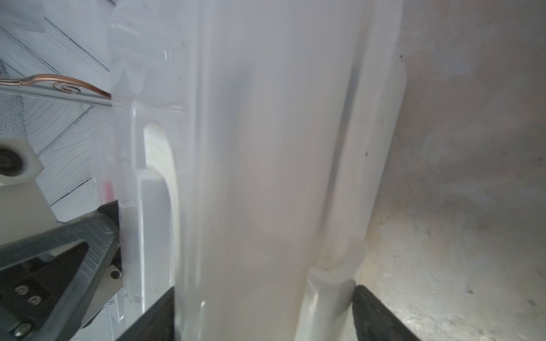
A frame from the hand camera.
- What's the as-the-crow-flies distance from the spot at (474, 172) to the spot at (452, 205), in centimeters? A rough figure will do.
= 2
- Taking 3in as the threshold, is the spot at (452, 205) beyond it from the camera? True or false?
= True.
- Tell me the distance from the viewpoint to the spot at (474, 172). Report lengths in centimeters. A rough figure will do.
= 10
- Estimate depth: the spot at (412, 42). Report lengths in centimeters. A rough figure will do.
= 11
